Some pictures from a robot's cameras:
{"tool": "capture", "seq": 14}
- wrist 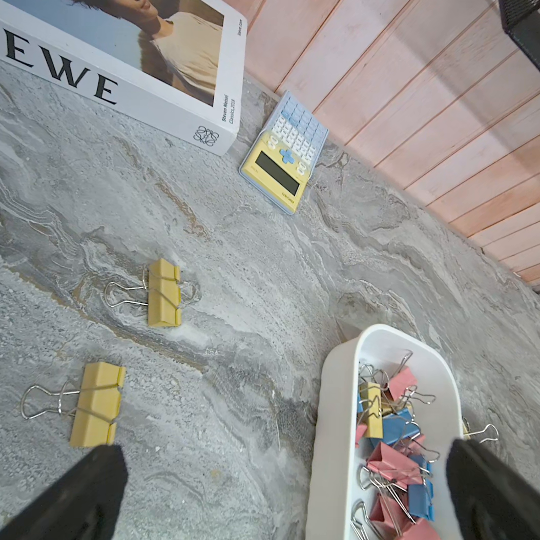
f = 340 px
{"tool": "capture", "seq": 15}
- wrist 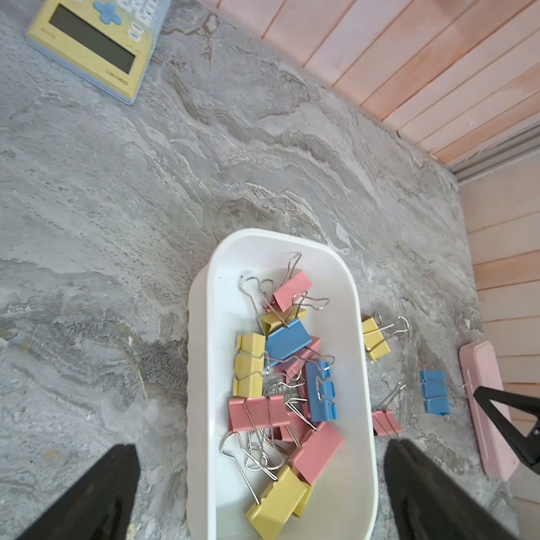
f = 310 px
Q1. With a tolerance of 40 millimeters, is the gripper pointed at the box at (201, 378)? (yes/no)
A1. no

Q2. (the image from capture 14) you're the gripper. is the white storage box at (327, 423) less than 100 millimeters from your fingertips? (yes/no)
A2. no

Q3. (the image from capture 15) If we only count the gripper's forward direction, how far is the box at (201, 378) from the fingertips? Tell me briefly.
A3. 94 millimeters in the pointing direction.

